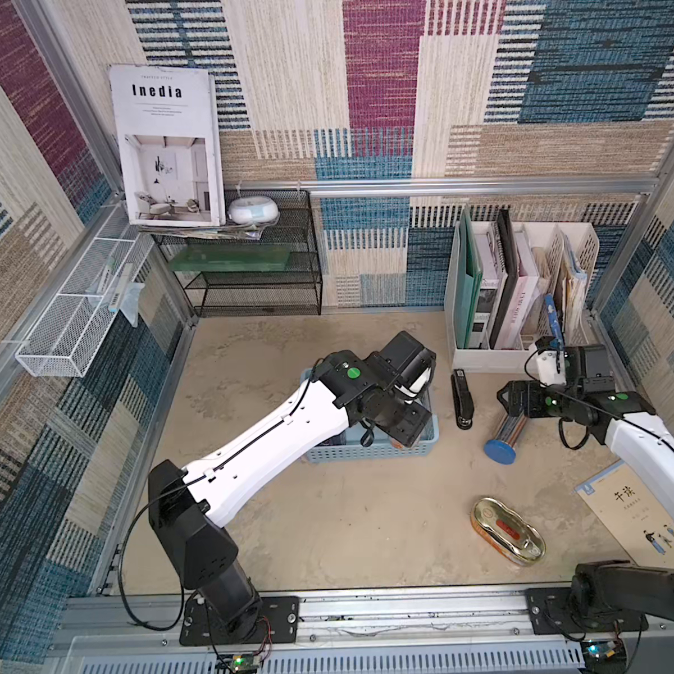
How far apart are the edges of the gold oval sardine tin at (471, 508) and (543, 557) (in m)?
0.149
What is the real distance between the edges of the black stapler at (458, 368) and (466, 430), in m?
0.151
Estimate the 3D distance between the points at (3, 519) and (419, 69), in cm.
102.4
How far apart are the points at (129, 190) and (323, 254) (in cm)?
45.9
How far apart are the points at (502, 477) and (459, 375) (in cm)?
25.6
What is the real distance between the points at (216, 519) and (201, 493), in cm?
3.0
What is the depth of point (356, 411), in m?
0.502
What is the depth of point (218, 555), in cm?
44.5
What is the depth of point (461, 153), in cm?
92.5
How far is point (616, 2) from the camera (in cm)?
72.0
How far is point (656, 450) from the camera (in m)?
0.522
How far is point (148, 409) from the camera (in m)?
1.059
